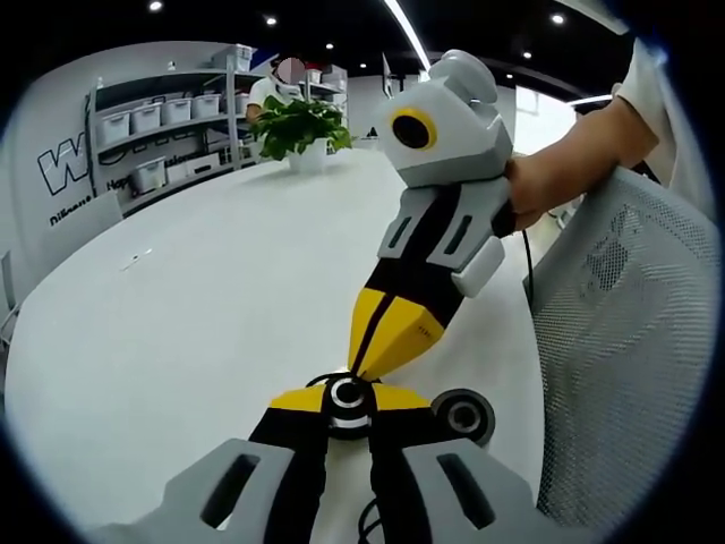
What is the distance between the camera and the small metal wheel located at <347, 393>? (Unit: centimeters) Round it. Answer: Roughly 13 cm
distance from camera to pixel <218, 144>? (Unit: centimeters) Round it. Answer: Roughly 212 cm
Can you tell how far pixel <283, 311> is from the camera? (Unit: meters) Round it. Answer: Roughly 0.21 m
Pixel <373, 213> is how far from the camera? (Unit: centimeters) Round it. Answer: Roughly 41 cm
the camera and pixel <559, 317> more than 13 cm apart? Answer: Yep
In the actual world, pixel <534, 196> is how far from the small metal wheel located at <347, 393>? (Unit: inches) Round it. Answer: Roughly 7 in
